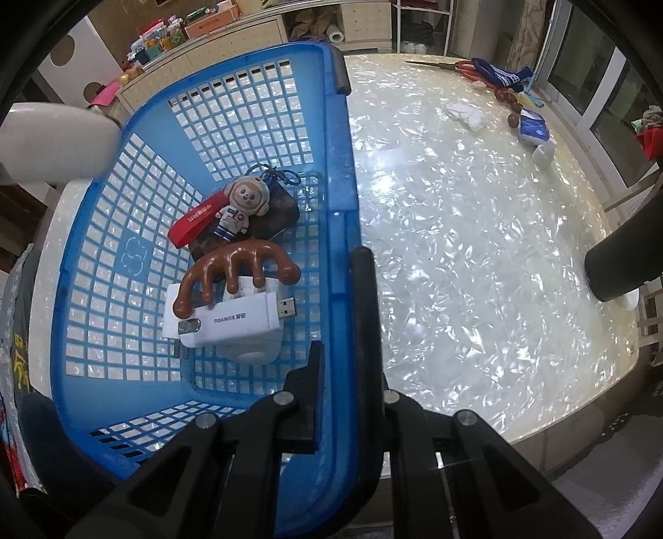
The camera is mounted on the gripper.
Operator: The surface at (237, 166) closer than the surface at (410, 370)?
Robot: no
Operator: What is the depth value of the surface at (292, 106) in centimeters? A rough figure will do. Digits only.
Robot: 18
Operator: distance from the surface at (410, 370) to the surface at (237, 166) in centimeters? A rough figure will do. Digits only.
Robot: 25
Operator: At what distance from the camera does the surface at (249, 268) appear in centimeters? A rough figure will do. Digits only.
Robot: 18
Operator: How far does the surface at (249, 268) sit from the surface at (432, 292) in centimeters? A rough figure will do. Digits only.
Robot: 15
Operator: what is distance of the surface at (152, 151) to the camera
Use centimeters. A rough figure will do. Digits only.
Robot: 16
